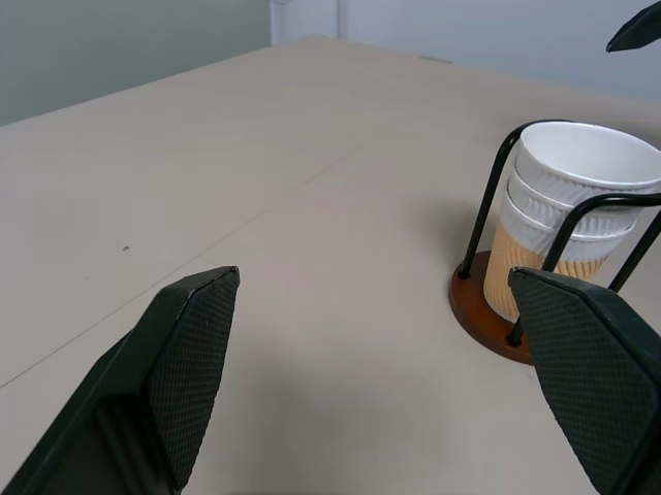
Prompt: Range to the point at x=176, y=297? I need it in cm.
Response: 7.4 cm.

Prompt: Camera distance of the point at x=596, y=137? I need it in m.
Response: 0.235 m.

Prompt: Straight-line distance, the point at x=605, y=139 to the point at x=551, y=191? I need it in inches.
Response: 2.4 in.

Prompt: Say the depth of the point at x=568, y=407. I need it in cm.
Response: 7.8 cm.

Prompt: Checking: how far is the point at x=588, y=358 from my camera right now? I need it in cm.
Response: 7.2 cm.

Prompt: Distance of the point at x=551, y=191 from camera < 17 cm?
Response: No.

